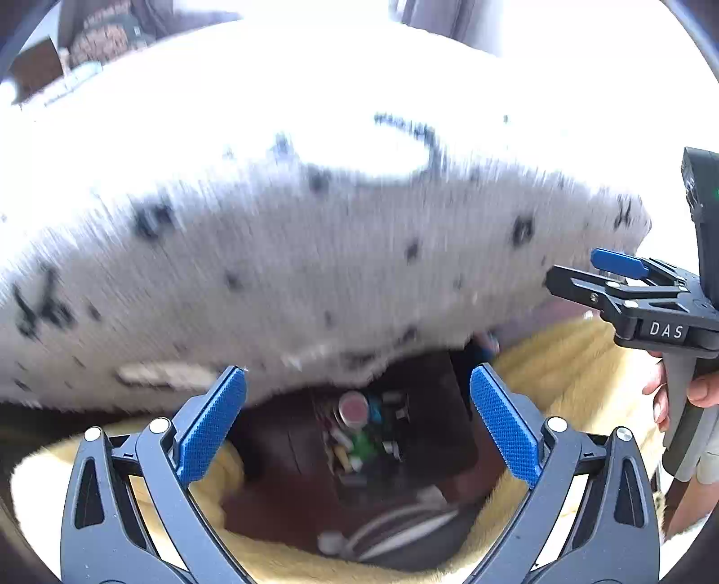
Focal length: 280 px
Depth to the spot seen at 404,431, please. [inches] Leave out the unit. 18.9
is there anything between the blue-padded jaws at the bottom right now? no, the jaws are open and not gripping anything.
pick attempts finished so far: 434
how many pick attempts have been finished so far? 434 pick attempts have been finished so far.
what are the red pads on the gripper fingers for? the pads on the gripper fingers are actually blue, and they look like the gripping surfaces.
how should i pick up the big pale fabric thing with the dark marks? pinch a loose edge gently and lift slowly
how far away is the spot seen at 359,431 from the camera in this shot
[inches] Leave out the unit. 18.7
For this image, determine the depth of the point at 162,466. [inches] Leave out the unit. 1.7
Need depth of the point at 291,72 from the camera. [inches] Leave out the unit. 8.8
